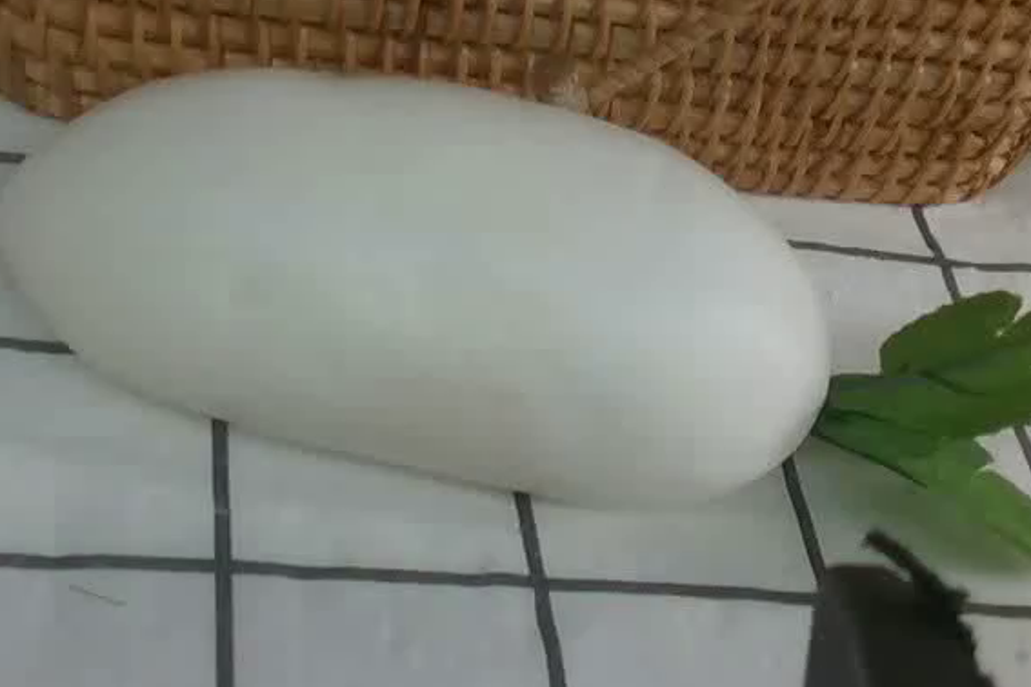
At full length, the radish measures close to 13 cm.
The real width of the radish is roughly 6 cm.
